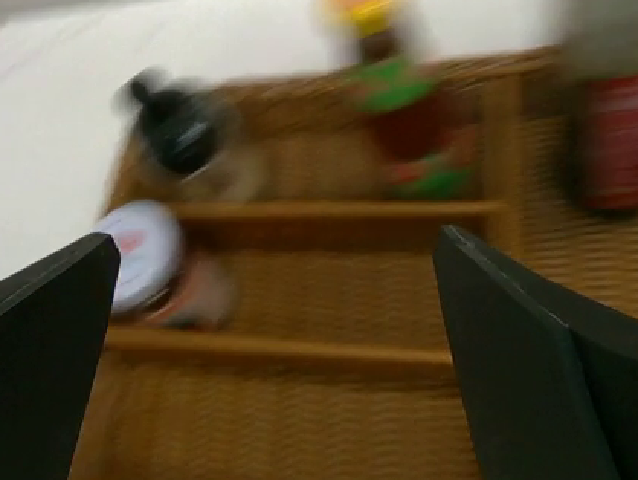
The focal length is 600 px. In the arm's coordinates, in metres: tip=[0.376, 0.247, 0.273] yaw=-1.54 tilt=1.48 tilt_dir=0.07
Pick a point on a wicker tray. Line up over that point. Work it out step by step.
Wicker tray: at (313, 413)
Going straight down, the gripper lands at: (435, 426)
Offset right in the image ~ -0.071 m
Offset up in the image ~ 0.013 m
Image right, in the arm's axes = (cos(yaw), sin(yaw)) = (cos(-1.54), sin(-1.54)) = (0.031, -1.000)
Image up, in the arm's axes = (-sin(yaw), cos(yaw)) = (1.000, 0.031)
Move = offset right * image right + offset up * image up = -0.071 * (0.031, -1.000) + 0.013 * (1.000, 0.031) = (0.011, 0.071) m
New position = tip + move = (0.376, 0.247) + (0.011, 0.071) = (0.387, 0.318) m
Length of the move = sqrt(0.011**2 + 0.071**2) = 0.072 m
Lined up before moving (within 0.02 m)? 0.072 >= 0.02, so no
